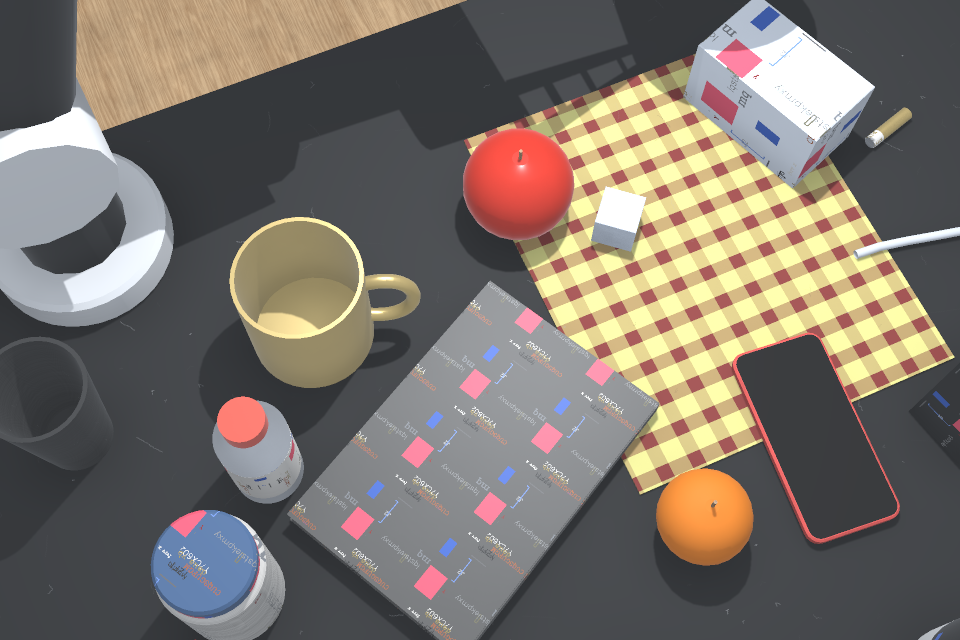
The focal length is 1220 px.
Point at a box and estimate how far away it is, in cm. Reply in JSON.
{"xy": [776, 90], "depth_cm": 90.6}
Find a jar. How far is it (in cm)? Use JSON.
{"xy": [217, 576], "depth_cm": 72.8}
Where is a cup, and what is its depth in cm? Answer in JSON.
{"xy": [48, 401], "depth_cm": 86.0}
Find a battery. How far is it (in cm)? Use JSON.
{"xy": [888, 128], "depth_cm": 96.9}
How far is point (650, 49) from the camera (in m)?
1.008
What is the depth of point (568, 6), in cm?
102.4
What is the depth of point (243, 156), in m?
0.966
